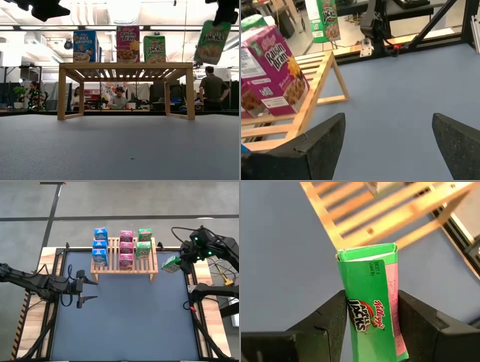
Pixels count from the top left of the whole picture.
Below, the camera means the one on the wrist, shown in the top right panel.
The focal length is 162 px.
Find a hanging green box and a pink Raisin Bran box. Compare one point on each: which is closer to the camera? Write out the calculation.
Hanging green box: pixel (322, 20), depth ≈ 40.9 cm
Pink Raisin Bran box: pixel (264, 75), depth ≈ 21.0 cm
Compare the depths: 21.0 < 40.9
Answer: pink Raisin Bran box
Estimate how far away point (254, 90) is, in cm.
22.7
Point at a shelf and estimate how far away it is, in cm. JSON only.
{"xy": [321, 85], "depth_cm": 33.1}
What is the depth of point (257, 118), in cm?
26.5
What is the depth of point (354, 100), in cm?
52.1
